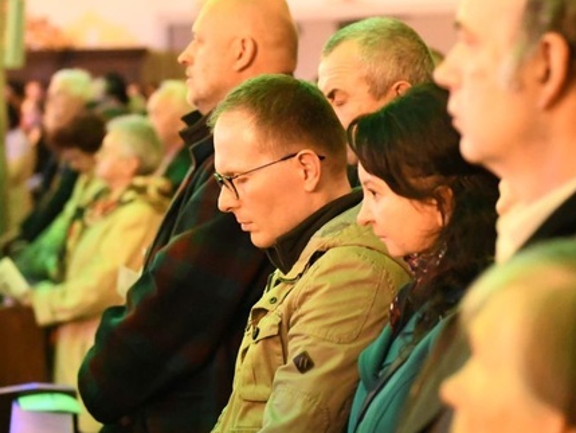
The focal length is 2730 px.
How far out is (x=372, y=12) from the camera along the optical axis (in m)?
34.7

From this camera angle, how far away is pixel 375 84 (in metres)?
6.45

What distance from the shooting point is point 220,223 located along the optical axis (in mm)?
6621

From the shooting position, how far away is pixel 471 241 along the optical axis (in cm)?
431

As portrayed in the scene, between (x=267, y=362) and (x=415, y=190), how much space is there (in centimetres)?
114

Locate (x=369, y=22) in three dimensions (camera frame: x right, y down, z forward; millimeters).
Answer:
(198, -469, 6605)

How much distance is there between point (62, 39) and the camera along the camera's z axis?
121 ft

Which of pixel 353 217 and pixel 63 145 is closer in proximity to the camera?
pixel 353 217

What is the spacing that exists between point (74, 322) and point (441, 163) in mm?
6873

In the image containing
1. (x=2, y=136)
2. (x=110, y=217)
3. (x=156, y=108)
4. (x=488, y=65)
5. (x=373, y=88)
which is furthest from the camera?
(x=2, y=136)

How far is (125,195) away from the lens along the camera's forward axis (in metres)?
11.0

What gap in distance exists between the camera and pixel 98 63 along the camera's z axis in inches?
1435

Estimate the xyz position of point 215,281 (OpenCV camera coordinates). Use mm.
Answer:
(-175, 157, 6569)

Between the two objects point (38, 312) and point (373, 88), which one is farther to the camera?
point (38, 312)

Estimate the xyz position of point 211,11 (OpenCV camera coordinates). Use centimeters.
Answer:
(-20, -55, 729)

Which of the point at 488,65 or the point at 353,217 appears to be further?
the point at 353,217

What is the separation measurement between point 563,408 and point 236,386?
11.2 feet

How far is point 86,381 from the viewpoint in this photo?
688 centimetres

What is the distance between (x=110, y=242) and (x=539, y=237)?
7.93 m

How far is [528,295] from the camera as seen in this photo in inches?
89.2

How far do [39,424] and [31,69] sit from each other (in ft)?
93.5

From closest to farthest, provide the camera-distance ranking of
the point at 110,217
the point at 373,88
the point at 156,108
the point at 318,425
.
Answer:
1. the point at 318,425
2. the point at 373,88
3. the point at 110,217
4. the point at 156,108

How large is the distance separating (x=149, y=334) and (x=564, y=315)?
4.47 metres
